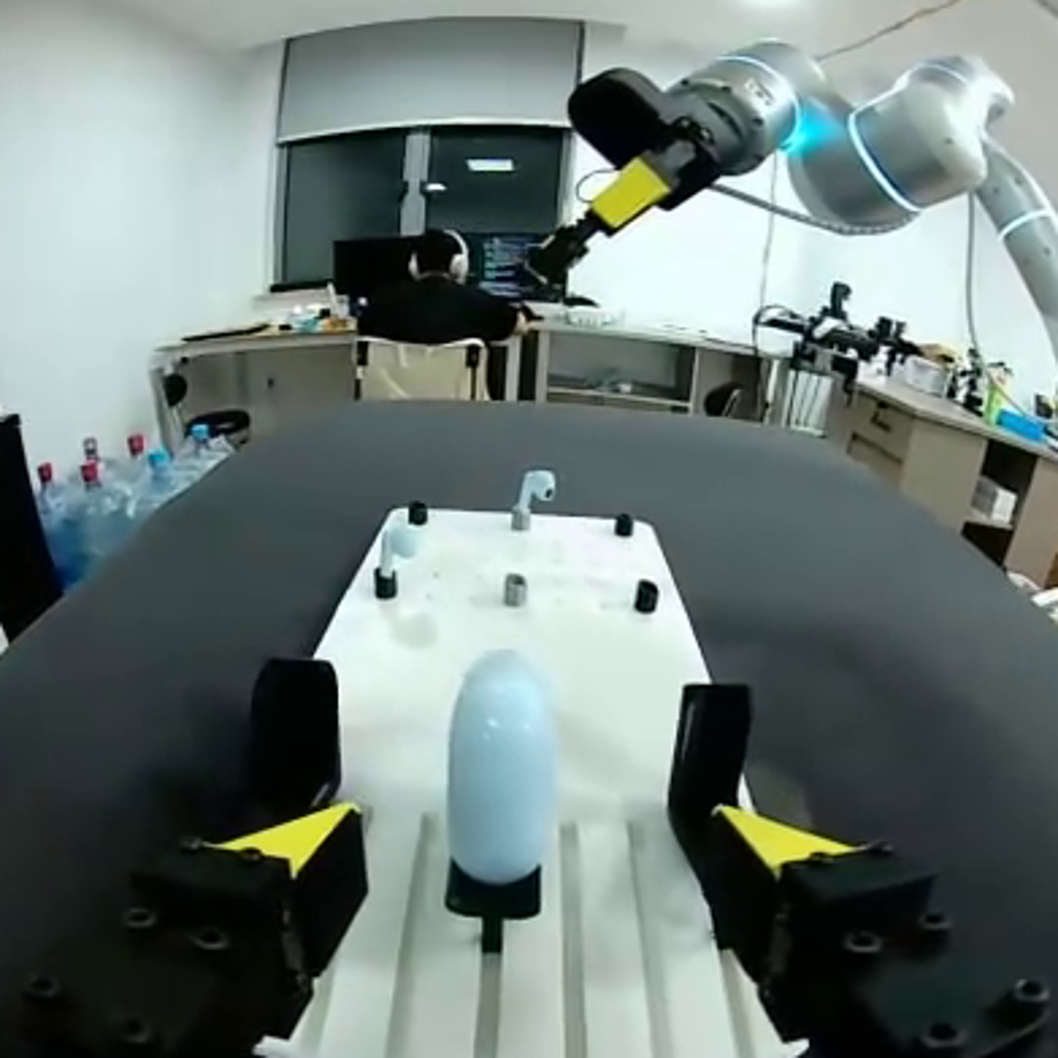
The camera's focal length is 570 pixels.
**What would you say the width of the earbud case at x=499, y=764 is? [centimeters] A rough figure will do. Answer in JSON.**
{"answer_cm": 2}

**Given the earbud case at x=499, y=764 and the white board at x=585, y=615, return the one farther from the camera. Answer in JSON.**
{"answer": "white board"}

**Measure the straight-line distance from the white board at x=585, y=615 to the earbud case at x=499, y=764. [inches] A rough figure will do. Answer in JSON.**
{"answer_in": 6}

